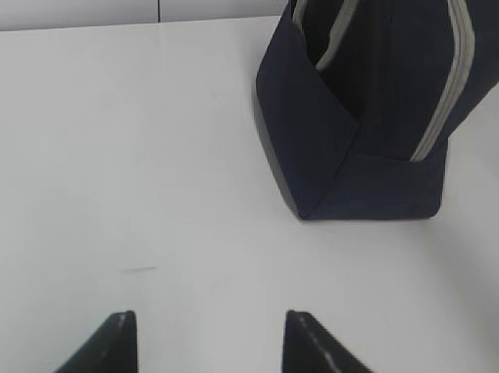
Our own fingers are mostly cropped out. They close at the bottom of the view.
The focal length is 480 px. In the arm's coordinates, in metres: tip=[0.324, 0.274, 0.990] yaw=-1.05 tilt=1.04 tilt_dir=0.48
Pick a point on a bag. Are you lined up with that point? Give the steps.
Bag: pixel (368, 83)
Where the gripper would land if lowered straight down: below the image
Error right in the image ≈ 0.131 m
Error up in the image ≈ 0.254 m
Image right, in the arm's axes = (cos(yaw), sin(yaw)) = (cos(-1.05), sin(-1.05)) = (0.498, -0.867)
Image up, in the arm's axes = (-sin(yaw), cos(yaw)) = (0.867, 0.498)
Move = error right × image right + error up × image up = 0.131 × (0.498, -0.867) + 0.254 × (0.867, 0.498) = (0.285, 0.013) m
Target = tip + move = (0.324, 0.274) + (0.285, 0.013) = (0.609, 0.287) m
Length of the move = √(0.285² + 0.013²) = 0.285 m
Lined up (within 0.02 m)? 0.285 ≥ 0.02, so no
